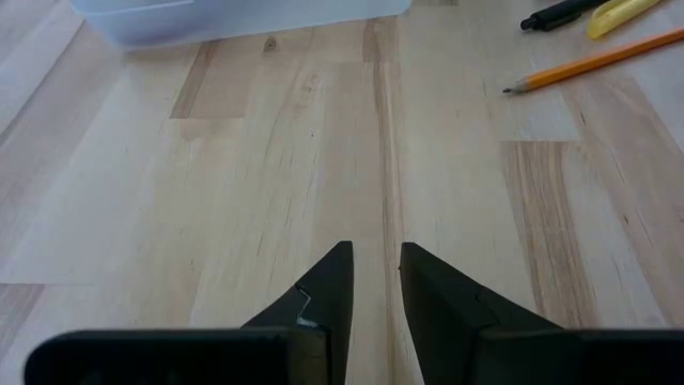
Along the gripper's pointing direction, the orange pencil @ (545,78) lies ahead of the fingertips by 11.0 centimetres.
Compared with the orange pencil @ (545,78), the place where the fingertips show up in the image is lower.
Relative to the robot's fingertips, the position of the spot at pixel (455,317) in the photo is lower.
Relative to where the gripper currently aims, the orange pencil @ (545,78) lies 10.3 centimetres right and 5.2 centimetres up.
